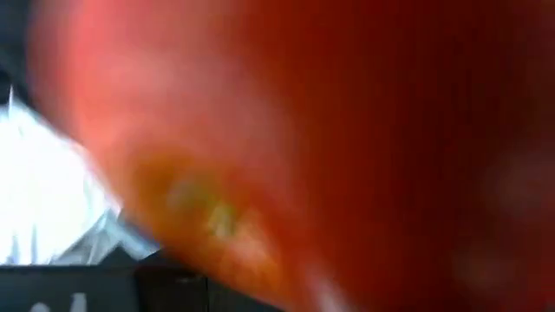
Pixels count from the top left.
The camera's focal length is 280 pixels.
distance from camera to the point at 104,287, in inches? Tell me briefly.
The point at 104,287 sits 1.4in from the camera.
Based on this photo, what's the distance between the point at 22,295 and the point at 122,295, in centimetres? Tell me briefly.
The segment joining the point at 22,295 and the point at 122,295 has a length of 1.3cm.
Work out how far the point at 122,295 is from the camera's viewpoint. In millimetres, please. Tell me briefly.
From the lens, the point at 122,295 is about 36mm away.
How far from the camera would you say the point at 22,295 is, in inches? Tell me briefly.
The distance between the lens and the point at 22,295 is 1.4in.
